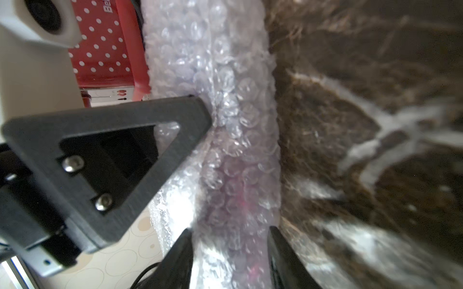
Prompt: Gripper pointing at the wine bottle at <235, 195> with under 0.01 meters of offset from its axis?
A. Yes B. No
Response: B

